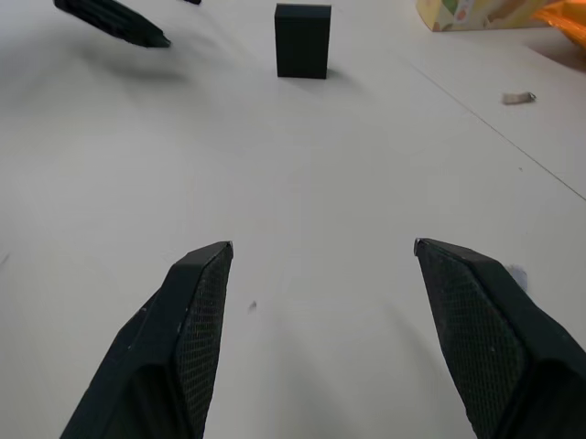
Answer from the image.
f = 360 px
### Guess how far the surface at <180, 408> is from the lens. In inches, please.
2.4 in

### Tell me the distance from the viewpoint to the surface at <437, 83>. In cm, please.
32.8 cm

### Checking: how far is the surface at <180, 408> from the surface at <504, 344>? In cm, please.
5.7 cm

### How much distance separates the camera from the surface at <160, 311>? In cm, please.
6.5 cm

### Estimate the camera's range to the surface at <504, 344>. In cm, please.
6.2 cm

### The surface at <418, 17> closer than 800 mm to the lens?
yes

